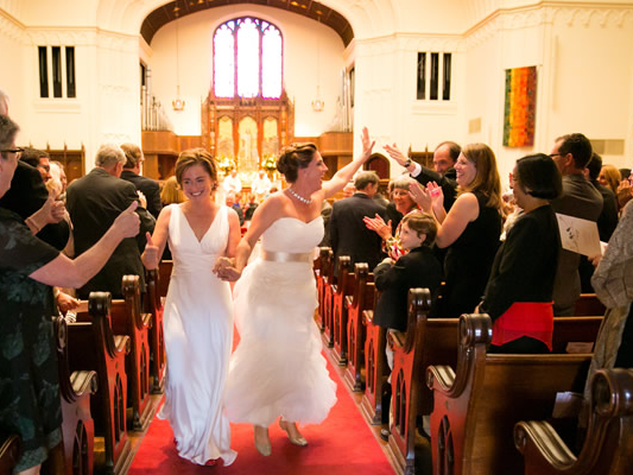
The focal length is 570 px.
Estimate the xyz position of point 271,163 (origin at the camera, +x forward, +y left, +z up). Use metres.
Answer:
(16.30, 1.30, 2.13)

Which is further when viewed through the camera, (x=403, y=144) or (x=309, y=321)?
(x=403, y=144)

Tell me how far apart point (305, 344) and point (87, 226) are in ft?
6.26

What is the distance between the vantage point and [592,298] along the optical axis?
3855 millimetres

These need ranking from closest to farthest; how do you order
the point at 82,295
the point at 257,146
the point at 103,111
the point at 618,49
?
1. the point at 82,295
2. the point at 618,49
3. the point at 103,111
4. the point at 257,146

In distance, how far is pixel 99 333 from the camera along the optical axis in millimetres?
2735

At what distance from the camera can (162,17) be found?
18.9m

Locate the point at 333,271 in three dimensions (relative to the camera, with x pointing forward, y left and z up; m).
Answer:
(5.84, -0.17, -0.35)

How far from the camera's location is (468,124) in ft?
53.4

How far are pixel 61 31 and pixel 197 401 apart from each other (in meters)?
15.1

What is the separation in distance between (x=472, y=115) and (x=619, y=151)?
13.0 ft

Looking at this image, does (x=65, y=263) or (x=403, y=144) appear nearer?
(x=65, y=263)

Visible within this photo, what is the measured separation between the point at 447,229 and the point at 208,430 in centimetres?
175

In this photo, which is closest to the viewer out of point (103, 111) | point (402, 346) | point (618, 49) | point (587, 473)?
point (587, 473)

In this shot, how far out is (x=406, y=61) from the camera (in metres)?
16.2

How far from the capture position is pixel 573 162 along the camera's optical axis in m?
3.59

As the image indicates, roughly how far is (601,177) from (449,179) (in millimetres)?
2219

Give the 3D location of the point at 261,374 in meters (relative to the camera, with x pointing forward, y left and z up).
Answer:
(3.36, 0.32, -0.81)

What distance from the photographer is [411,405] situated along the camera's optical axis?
304 cm

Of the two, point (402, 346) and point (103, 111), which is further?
point (103, 111)

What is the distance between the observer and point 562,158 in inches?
142

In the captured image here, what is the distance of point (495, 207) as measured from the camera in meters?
3.22

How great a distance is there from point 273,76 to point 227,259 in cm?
1859
